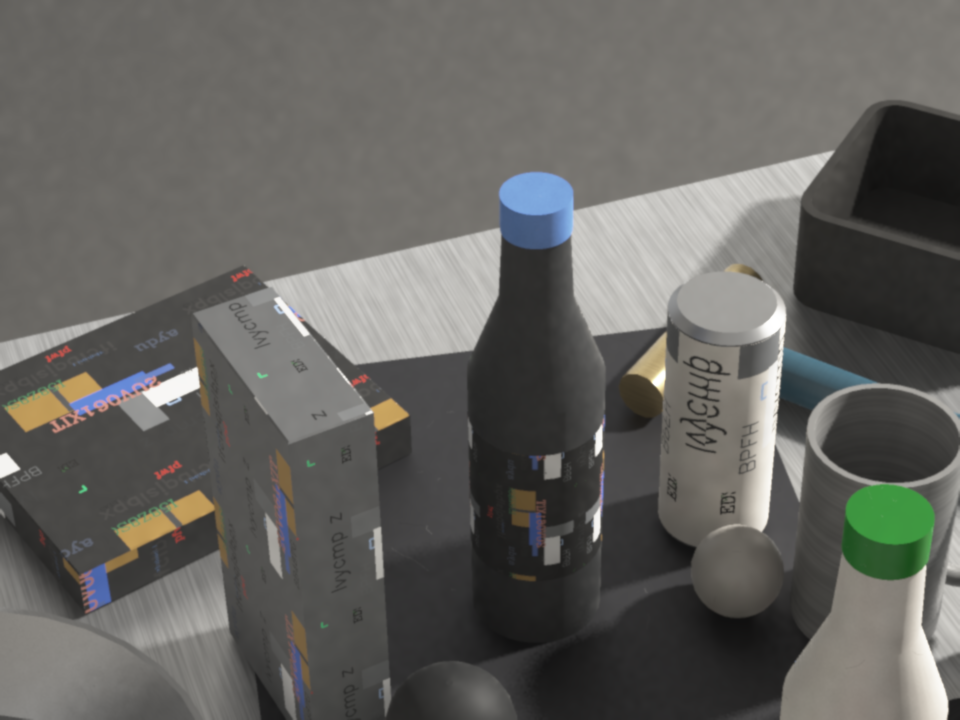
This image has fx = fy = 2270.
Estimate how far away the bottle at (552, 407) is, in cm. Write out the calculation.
Real span ≈ 5.8 cm
Opposite edges: (468, 407), (604, 407)
Apparent span = 604 − 468 = 136 px
Depth = focal length × real span ÷ apparent span = 2270 × 5.8 ÷ 136 = 96.8 cm
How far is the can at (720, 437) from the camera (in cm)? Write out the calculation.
Real span ≈ 12.6 cm
Opposite edges: (716, 529), (728, 272)
Apparent span = √((728 − 716)² + (529 − 272)²) = 257 px
Depth = focal length × real span ÷ apparent span = 2270 × 12.6 ÷ 257 = 111.3 cm
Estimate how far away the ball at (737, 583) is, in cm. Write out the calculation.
Real span ≈ 4.2 cm
Opposite edges: (737, 525), (737, 617)
Apparent span = 617 − 525 = 92 px
Depth = focal length × real span ÷ apparent span = 2270 × 4.2 ÷ 92 = 103.6 cm
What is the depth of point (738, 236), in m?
1.29
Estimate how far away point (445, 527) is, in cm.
110.5
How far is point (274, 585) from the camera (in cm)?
95.4
